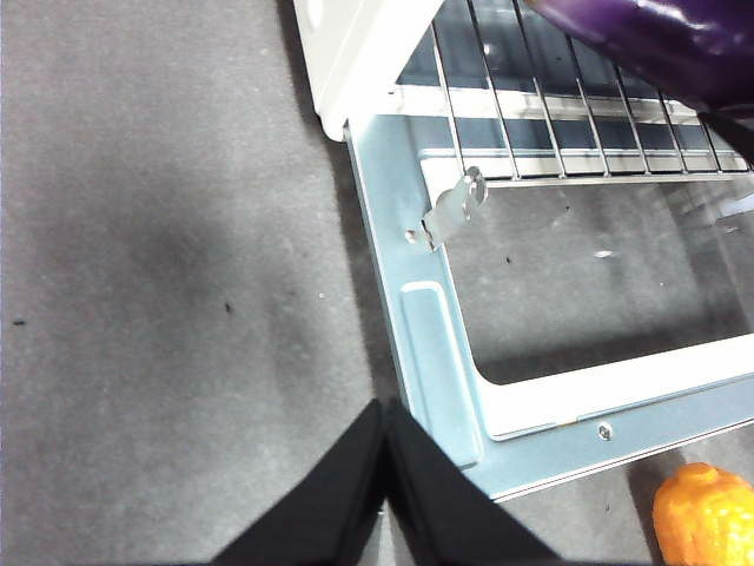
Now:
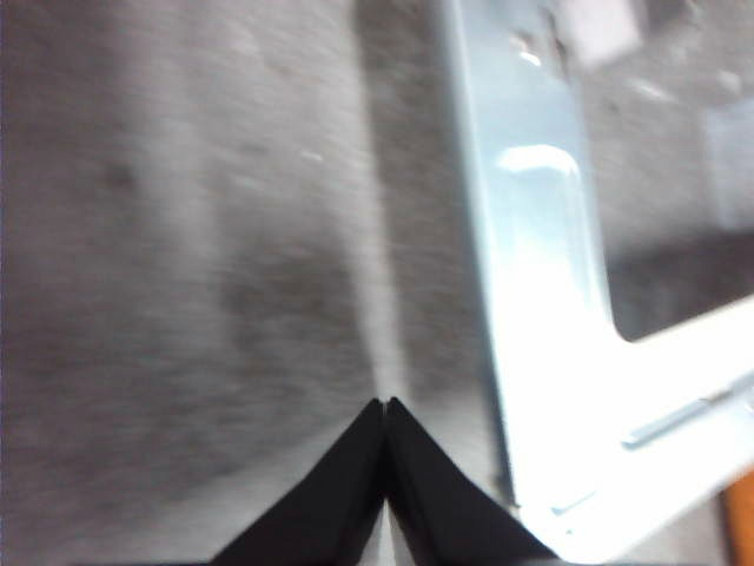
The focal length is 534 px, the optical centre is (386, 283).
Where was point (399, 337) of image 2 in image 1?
[372, 393]
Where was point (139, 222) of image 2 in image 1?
[233, 329]
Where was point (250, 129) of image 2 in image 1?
[288, 283]
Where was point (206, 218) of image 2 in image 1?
[265, 327]
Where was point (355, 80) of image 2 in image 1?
[343, 256]
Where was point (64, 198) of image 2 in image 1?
[200, 318]
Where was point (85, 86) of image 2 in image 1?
[213, 268]
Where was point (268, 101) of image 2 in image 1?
[297, 269]
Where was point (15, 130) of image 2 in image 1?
[182, 288]
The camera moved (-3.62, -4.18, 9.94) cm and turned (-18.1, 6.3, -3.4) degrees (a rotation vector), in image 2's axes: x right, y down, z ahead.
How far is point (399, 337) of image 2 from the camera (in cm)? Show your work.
Match in image 1: (372, 393)
Lens distortion: small
With the camera's turn undone = (372, 393) rotated by (18.1, -6.3, 3.4) degrees = (312, 220)
Parallax in y = 220 - 337 = -117 px
Pixels from centre = 220 - 283 = -63 px
Depth = (focal length · move down - pixels from centre · move ahead) / parallax = (534 · (-4.18) - (-63) · 9.94) / (-117) = (-2232.12 - (-626.22)) / (-117) = -1605.9 / (-117) = 13.7 cm
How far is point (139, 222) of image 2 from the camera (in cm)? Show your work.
Match in image 1: (233, 329)
Lens distortion: small
With the camera's turn undone = (233, 329) rotated by (18.1, -6.3, 3.4) degrees = (164, 145)
Parallax in y = 145 - 222 = -77 px
Pixels from centre = 145 - 283 = -138 px
Depth = (focal length · move down - pixels from centre · move ahead) / parallax = (534 · (-4.18) - (-138) · 9.94) / (-77) = (-2232.12 - (-1371.72)) / (-77) = -860.4 / (-77) = 11.2 cm
